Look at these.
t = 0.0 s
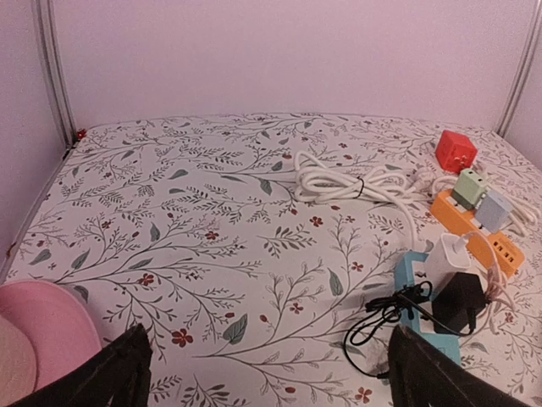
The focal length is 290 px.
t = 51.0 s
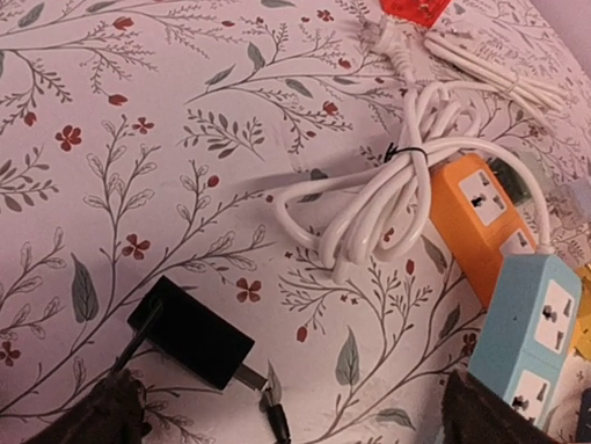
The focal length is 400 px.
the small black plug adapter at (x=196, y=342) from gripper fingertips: 3.3 in
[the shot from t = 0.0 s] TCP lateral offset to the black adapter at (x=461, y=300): right: 5.9 in
